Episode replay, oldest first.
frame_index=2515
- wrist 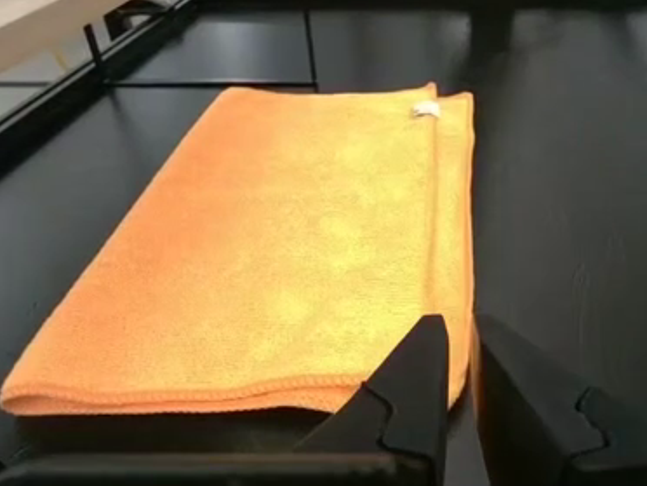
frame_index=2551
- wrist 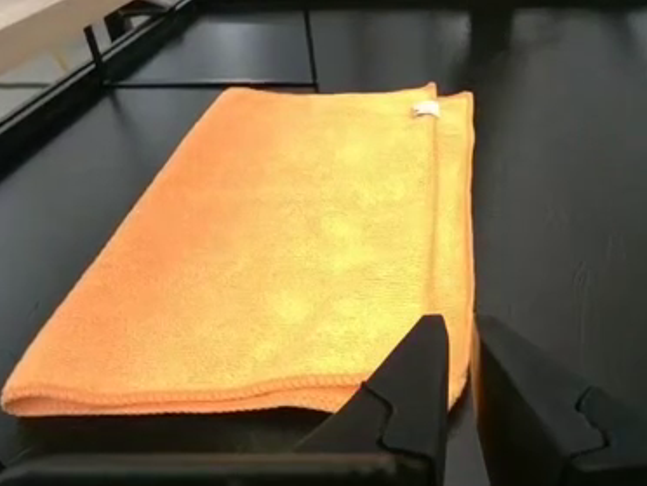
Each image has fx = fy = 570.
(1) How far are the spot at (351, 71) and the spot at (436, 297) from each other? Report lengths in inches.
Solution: Approx. 12.5 inches.
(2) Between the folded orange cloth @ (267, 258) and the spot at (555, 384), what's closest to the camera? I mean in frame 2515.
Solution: The spot at (555, 384).
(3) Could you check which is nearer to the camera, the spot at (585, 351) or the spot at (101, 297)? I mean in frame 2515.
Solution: The spot at (585, 351).
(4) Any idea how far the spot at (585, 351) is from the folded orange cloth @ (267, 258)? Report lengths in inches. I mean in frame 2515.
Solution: Approx. 6.5 inches.
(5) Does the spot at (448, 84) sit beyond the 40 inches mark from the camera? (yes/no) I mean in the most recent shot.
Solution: No.
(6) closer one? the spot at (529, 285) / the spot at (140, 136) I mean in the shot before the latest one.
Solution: The spot at (529, 285).
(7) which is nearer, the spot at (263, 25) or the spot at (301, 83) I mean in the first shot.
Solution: The spot at (301, 83).
